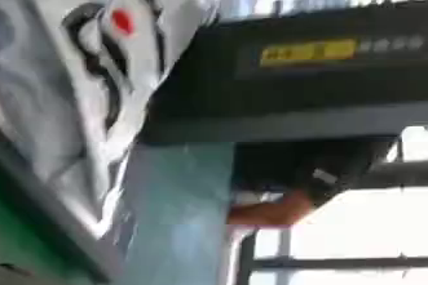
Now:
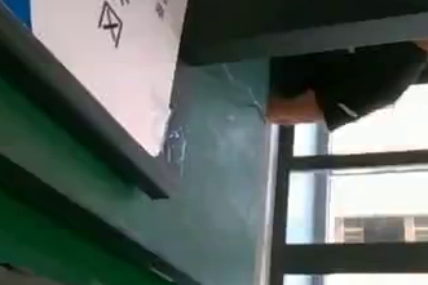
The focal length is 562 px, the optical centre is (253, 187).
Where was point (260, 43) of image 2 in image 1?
[225, 125]
